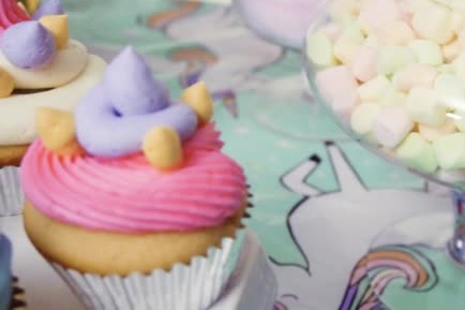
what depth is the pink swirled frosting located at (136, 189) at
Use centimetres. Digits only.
34.6
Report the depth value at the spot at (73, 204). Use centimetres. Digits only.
34.9
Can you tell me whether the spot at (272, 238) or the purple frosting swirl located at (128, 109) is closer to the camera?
purple frosting swirl located at (128, 109)
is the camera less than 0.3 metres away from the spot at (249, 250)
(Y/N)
N.
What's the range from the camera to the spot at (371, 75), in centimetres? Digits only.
43.2
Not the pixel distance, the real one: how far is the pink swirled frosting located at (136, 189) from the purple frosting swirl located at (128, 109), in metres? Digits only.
0.024
